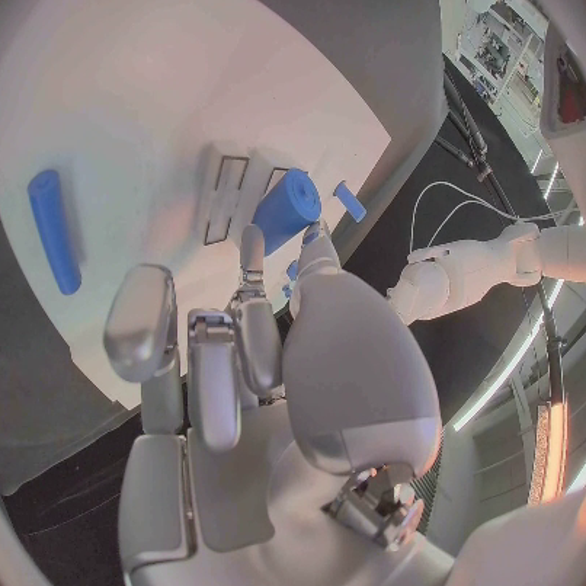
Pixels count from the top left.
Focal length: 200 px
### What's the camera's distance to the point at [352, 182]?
26 cm

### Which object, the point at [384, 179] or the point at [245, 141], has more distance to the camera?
the point at [384, 179]

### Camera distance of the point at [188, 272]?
15 cm

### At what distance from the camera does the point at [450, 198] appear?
51 cm

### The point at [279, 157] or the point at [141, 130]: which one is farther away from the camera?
the point at [279, 157]

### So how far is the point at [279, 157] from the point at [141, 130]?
10 cm

